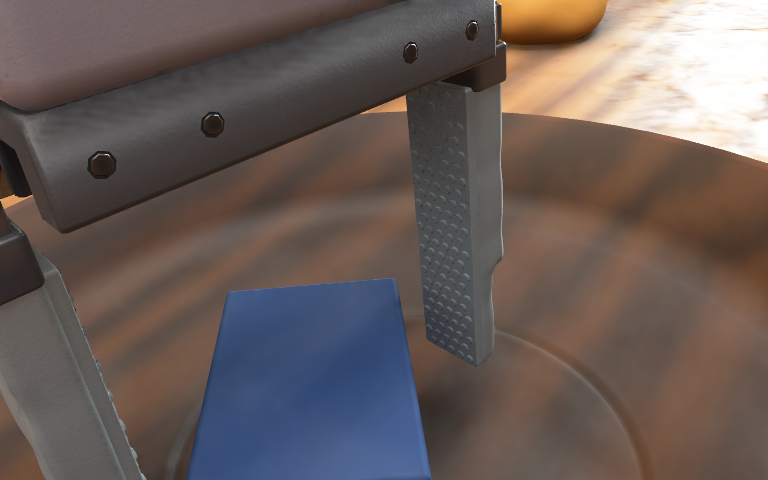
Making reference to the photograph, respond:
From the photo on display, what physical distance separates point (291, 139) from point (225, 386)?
0.084m

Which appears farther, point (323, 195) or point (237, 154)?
point (323, 195)

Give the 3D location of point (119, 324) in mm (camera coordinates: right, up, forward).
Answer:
(-109, -35, 282)

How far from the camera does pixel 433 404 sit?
251 mm

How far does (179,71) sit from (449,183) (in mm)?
105

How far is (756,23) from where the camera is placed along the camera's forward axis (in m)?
0.765

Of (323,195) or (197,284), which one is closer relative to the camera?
(197,284)

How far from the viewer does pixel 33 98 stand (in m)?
0.101

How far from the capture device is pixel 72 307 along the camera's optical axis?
126mm

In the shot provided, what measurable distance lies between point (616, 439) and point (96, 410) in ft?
0.560

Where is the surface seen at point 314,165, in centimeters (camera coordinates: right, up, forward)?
(-3.6, 3.9, 35.2)

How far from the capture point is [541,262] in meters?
0.312

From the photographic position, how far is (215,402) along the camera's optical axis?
0.597 ft

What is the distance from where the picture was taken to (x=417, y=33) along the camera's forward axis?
14.9 cm

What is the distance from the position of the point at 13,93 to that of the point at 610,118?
1.597 ft

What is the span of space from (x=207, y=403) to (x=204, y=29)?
105mm

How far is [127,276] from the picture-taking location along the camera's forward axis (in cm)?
30.2

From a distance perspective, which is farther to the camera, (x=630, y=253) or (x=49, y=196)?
(x=630, y=253)

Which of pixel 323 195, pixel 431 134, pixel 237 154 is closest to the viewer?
pixel 237 154

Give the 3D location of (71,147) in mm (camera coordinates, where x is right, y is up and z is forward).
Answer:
(-49, 14, 106)

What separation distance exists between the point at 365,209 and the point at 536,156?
3.55 inches

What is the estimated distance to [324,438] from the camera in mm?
169

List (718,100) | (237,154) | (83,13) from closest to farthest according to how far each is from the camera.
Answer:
1. (83,13)
2. (237,154)
3. (718,100)
